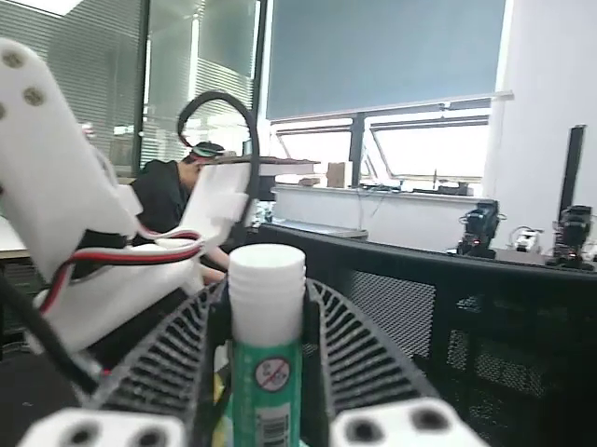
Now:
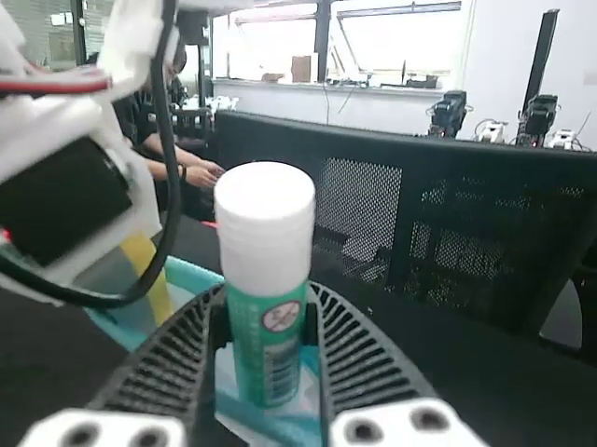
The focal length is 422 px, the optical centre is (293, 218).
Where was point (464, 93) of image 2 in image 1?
[495, 202]
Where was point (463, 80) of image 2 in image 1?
[494, 189]
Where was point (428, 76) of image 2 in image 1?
[460, 183]
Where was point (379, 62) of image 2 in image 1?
[410, 169]
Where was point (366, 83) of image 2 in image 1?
[398, 189]
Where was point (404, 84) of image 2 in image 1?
[436, 190]
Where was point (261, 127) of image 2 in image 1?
[299, 238]
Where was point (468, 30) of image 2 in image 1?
[497, 142]
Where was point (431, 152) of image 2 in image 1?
[461, 271]
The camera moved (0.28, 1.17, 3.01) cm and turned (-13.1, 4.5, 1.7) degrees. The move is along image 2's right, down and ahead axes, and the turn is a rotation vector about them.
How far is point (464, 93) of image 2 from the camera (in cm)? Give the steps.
Match in image 1: (495, 202)
Lens distortion: small
With the camera's turn undone = (495, 202) rotated by (13.1, -4.5, -1.7) degrees = (460, 99)
Disparity in y = 99 - 93 = 6 px, too small to triangulate
Depth by eye ≈ 127.2 cm
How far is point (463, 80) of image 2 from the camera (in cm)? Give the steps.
Match in image 1: (494, 189)
Lens distortion: small
With the camera's turn undone = (494, 189) rotated by (13.1, -4.5, -1.7) degrees = (460, 86)
Disparity in y = 86 - 80 = 6 px, too small to triangulate
Depth by eye ≈ 215.5 cm
